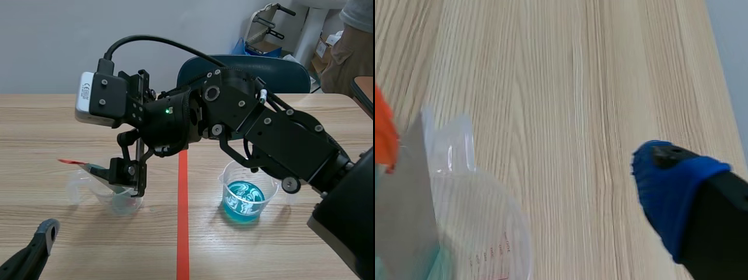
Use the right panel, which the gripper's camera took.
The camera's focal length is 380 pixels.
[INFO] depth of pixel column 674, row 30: 0.532 m.
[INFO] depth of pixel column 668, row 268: 0.354 m.
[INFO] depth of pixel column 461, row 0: 0.360 m.
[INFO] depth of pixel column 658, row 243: 0.360 m.
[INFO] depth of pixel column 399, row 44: 0.307 m.
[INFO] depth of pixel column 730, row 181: 0.085 m.
